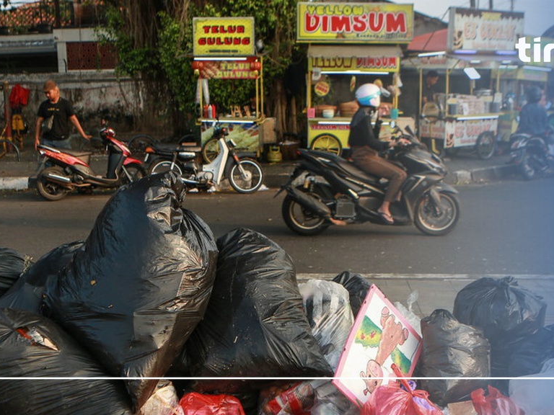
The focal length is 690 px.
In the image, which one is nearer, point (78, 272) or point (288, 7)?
point (78, 272)

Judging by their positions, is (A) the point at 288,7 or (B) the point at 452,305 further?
(A) the point at 288,7

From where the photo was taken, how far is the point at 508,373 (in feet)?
8.97

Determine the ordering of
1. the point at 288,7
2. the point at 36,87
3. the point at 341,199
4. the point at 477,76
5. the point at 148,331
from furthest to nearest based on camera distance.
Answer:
the point at 36,87 → the point at 288,7 → the point at 477,76 → the point at 341,199 → the point at 148,331

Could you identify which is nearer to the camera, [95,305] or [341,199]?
[95,305]

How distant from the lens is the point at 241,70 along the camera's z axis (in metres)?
11.4

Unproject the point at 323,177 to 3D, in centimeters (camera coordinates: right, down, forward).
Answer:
(44, -28, 651)

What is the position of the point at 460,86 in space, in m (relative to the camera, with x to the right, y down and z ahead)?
(3.86, -2.55, 14.39)

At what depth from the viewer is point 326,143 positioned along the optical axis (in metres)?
11.4

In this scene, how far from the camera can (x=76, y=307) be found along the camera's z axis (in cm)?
241

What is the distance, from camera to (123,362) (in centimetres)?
231

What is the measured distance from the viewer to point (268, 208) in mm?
8203

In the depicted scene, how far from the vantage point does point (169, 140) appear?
1342cm

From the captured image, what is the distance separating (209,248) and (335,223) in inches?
154

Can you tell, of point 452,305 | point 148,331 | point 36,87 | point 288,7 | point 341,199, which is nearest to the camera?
point 148,331

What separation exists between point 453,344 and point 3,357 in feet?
5.32

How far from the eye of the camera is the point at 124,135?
43.7 feet

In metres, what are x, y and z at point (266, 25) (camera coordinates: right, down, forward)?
(-0.19, -3.25, 12.24)

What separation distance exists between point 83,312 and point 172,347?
0.34 meters

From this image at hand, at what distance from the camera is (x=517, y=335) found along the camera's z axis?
2.81 m

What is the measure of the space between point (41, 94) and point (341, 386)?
529 inches

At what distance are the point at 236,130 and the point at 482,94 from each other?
4.37m

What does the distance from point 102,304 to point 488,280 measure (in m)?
1.65
